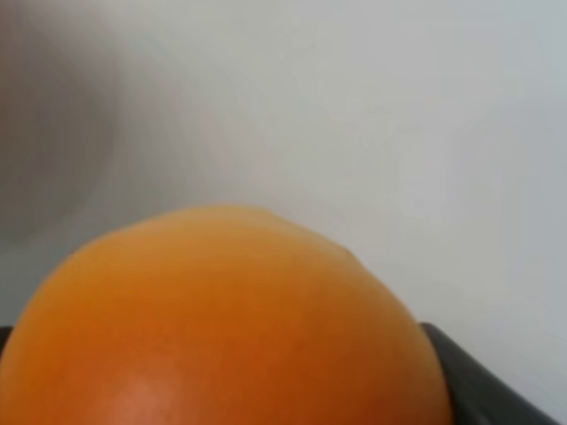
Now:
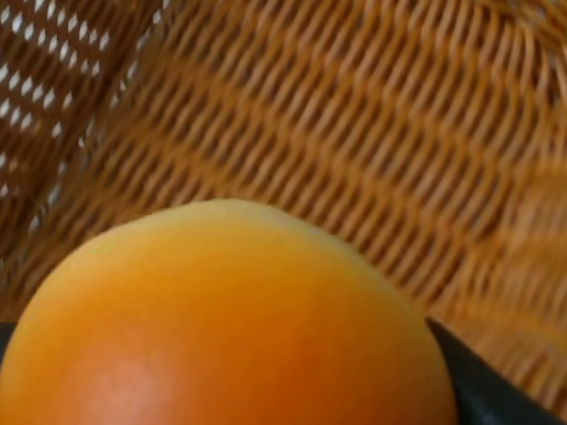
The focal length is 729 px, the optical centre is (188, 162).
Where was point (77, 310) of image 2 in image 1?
moved
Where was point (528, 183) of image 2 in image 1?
out of view
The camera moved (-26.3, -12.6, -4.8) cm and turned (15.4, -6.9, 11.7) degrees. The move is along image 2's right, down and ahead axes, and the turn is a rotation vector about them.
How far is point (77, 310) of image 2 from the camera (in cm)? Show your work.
Match in image 1: it moved, so can't triangulate
Estimated depth ≈ 8.2 cm
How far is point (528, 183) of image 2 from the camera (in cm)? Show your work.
Match in image 1: out of view, so can't triangulate
Estimated depth ≈ 22.2 cm
